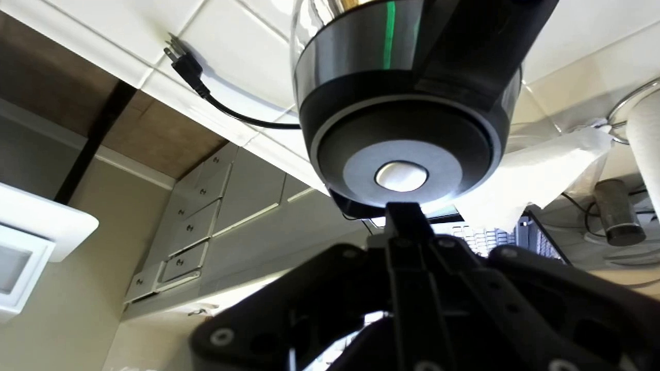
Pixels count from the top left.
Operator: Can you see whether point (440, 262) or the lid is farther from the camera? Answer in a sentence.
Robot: I think the lid.
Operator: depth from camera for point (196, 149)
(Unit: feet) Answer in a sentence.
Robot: It's about 7.3 feet away.
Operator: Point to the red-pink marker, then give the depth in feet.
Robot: The camera can't see the red-pink marker from here.
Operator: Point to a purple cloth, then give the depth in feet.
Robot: I can't tell, because I don't see any purple cloth.
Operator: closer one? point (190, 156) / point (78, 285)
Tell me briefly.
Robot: Point (78, 285).
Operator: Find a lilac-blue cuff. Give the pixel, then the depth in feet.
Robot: I can't see the lilac-blue cuff here.
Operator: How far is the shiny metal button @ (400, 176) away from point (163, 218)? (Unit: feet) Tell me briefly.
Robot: About 7.9 feet.
